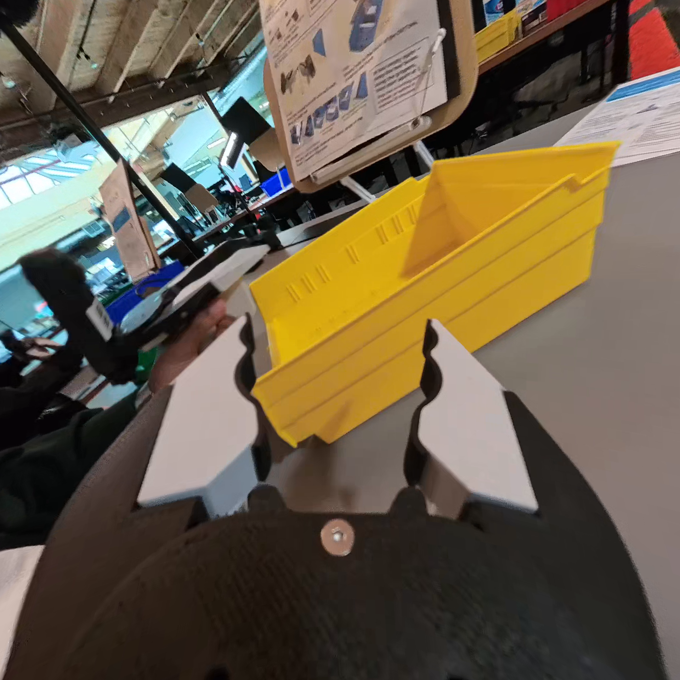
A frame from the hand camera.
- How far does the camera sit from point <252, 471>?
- 0.07 metres
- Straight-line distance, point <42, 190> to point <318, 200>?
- 5.55 metres
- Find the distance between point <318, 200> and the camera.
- 2.39 metres
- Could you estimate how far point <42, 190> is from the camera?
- 4.79 metres
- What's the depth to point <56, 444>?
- 0.28 metres
